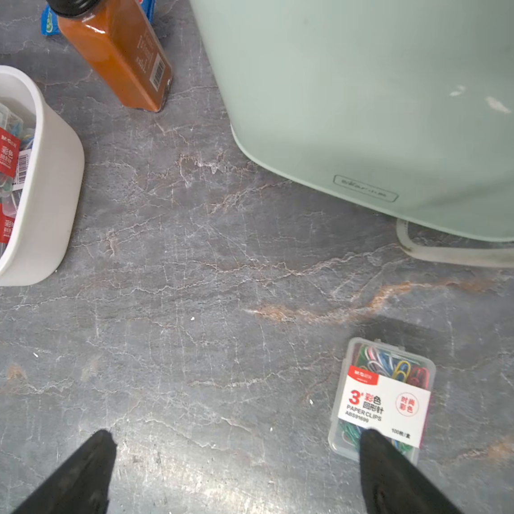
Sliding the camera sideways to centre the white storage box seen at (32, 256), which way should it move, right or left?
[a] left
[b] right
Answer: a
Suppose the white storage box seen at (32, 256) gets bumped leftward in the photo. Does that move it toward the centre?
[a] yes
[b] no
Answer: b
